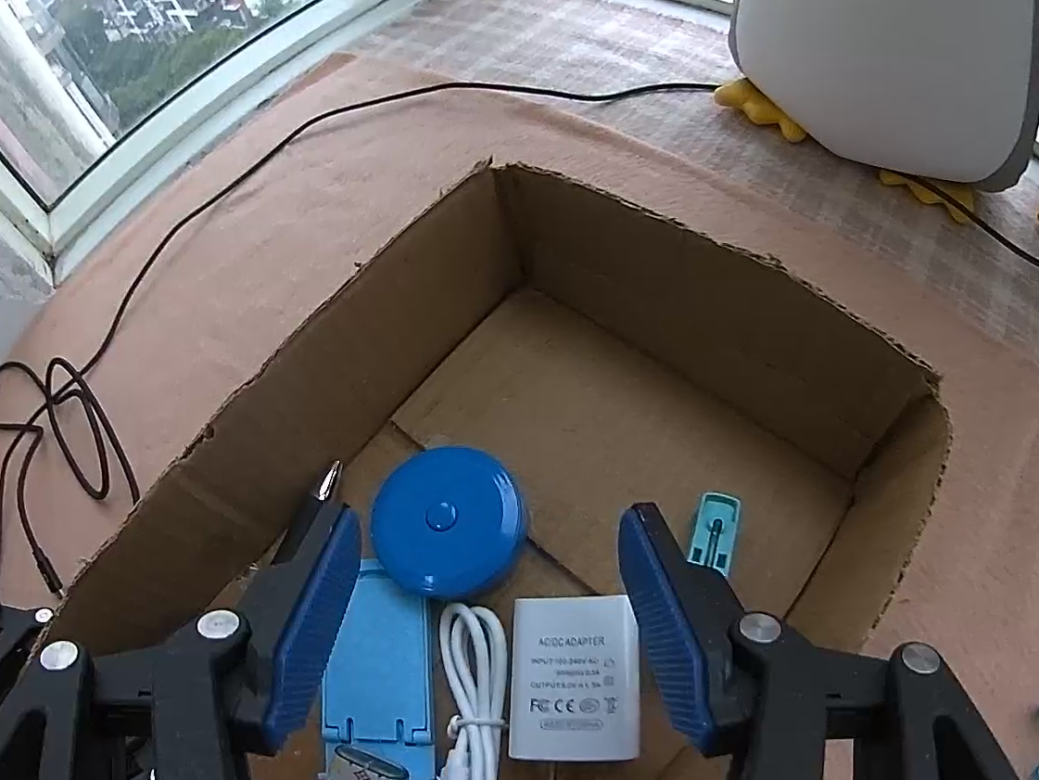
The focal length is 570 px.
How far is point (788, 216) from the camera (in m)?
0.232
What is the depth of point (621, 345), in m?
0.209
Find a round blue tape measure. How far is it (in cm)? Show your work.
Location: (450, 511)
Edge pixels: (377, 558), (518, 487)
Span in pixels = sqrt((518 - 377)**2 + (558 - 487)**2) = 158 px
True span ~ 5.0 cm
Distance = focal length * true span / span in pixels = 570 * 5.0 / 158 = 18.0 cm
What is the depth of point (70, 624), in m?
0.141
